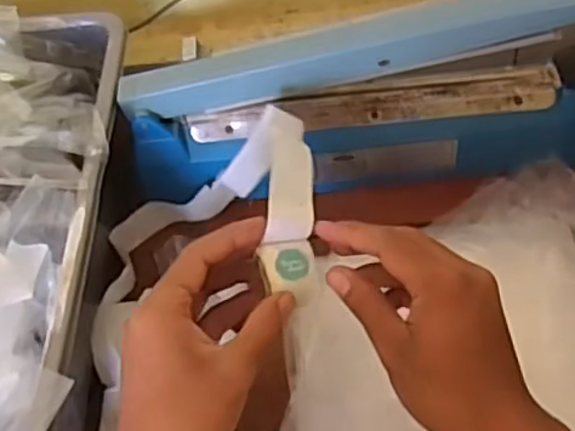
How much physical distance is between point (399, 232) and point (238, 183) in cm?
18.7

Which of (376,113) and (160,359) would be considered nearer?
(160,359)

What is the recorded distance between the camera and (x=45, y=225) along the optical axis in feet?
1.631

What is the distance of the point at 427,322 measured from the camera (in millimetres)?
404

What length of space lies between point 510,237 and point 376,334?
0.226 meters

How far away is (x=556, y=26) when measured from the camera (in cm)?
52.4

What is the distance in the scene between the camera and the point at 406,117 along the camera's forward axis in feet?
1.936

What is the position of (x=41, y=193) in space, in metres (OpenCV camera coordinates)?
(-0.163, -0.016, 0.492)

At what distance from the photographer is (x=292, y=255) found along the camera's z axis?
0.457 meters

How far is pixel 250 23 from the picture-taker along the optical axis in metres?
0.691

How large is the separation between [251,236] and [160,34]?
32.5 cm

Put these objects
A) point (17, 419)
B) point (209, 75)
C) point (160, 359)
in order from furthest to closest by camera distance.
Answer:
point (209, 75) > point (17, 419) > point (160, 359)

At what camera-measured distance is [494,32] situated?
541 mm

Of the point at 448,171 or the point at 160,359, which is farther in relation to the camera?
the point at 448,171

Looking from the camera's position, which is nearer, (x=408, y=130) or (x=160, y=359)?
(x=160, y=359)

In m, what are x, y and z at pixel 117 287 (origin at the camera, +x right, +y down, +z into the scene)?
(-0.130, 0.053, 0.570)

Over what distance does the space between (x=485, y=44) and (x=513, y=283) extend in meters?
0.189

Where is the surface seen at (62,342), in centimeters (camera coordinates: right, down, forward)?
(-13.7, 7.7, 46.1)

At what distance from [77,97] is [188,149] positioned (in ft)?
0.318

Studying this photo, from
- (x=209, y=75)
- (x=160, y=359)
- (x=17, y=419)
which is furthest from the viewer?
(x=209, y=75)

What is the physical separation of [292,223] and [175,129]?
6.88 inches

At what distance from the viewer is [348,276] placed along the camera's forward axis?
1.447ft

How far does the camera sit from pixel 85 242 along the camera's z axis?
49.6cm
